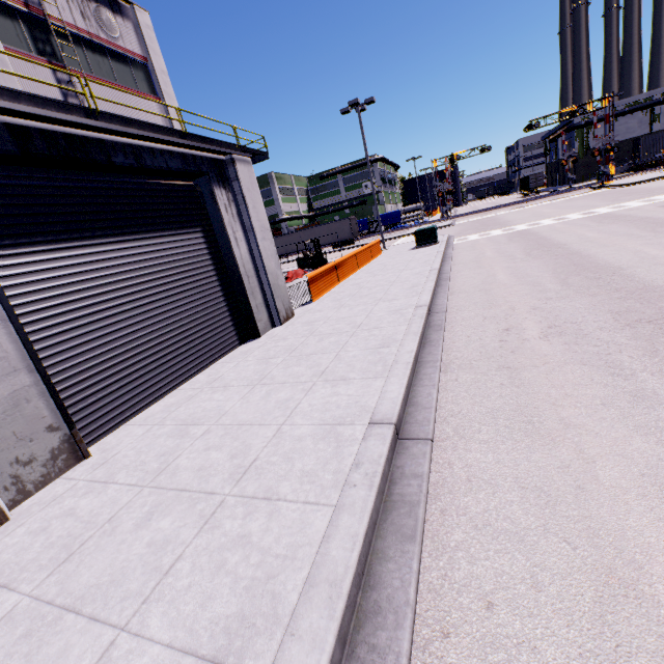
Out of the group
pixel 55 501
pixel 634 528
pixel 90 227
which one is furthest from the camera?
pixel 90 227

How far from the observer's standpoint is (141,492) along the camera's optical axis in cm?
391

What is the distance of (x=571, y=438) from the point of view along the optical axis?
3467 millimetres

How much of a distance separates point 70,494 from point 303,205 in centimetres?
7353

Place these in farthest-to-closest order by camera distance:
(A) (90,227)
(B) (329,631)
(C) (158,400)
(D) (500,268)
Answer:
(D) (500,268) > (C) (158,400) > (A) (90,227) > (B) (329,631)

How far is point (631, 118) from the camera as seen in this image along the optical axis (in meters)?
52.4

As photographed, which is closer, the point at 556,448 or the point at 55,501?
the point at 556,448

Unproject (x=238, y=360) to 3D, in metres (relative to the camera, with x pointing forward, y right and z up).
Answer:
(7.88, -2.23, -0.68)

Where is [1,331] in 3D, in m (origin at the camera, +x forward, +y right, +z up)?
(4.30, -4.28, 0.01)

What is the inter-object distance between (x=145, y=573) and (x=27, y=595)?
3.64ft

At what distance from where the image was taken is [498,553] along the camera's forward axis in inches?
100

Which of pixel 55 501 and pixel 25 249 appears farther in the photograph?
pixel 25 249

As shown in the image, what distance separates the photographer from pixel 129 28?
16.0 metres

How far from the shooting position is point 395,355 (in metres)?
5.91

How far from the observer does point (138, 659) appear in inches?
86.5

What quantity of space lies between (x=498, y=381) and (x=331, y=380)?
2.55 metres

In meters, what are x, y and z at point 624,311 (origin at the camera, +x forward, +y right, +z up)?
(6.00, 5.28, 0.37)

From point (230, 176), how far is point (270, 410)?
22.8 ft

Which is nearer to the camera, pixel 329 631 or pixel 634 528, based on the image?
pixel 329 631

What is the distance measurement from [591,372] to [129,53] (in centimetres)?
2230

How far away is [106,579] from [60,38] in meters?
19.4

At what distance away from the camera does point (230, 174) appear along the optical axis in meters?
9.02

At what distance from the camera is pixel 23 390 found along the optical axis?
14.5ft
